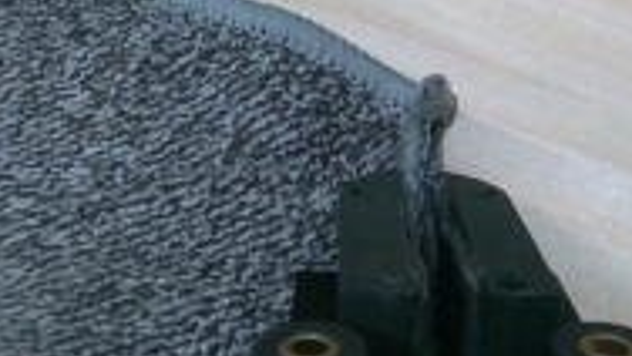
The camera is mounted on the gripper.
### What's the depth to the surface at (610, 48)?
about 128 mm

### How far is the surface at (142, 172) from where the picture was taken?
about 109 mm

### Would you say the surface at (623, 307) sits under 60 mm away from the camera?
nope

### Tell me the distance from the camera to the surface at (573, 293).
about 112 mm

